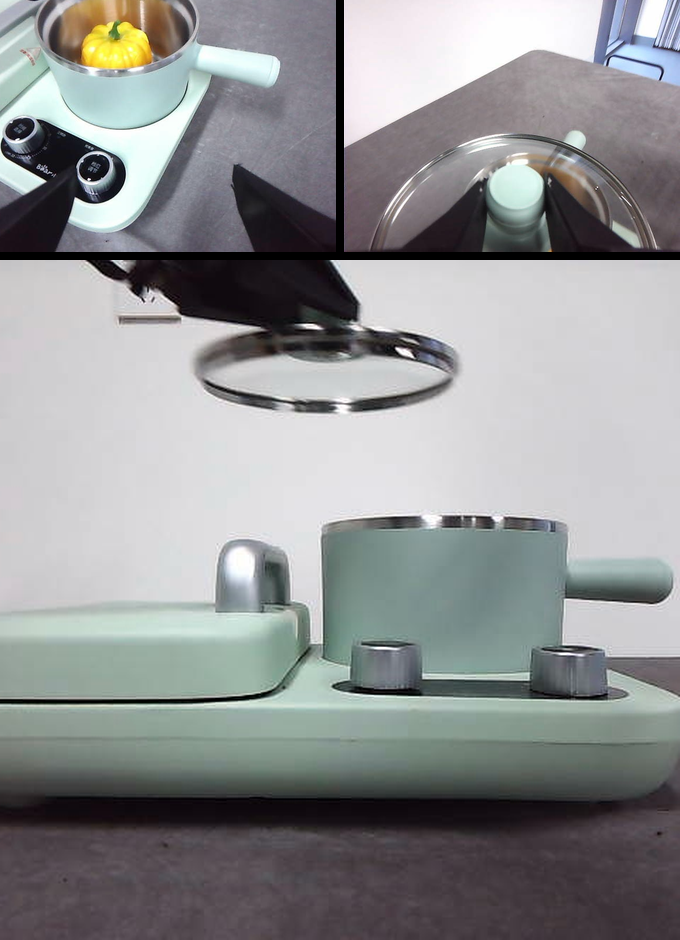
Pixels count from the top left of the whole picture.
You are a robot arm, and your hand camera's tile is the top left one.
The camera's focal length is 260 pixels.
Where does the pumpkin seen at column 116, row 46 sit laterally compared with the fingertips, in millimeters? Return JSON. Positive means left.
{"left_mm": 41}
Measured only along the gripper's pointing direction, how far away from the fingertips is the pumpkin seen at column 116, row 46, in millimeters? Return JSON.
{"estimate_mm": 188}
